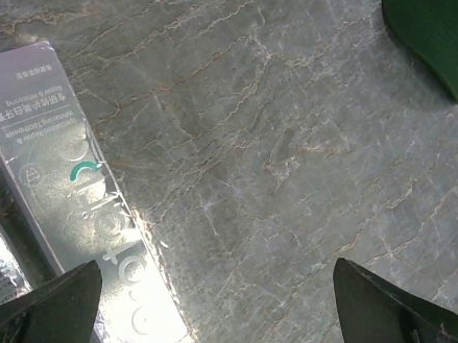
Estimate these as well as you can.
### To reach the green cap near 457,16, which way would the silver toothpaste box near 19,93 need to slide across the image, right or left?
Right

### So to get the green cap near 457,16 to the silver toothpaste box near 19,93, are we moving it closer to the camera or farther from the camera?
Closer

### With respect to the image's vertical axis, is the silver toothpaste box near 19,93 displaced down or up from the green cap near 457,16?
Down

